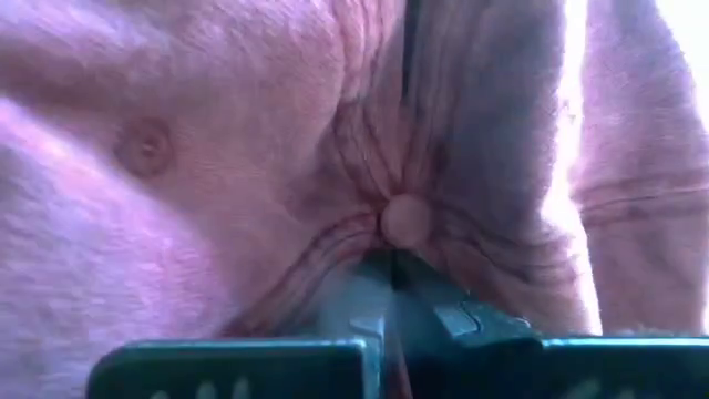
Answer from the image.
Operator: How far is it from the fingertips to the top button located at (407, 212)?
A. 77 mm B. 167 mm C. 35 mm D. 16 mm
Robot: D
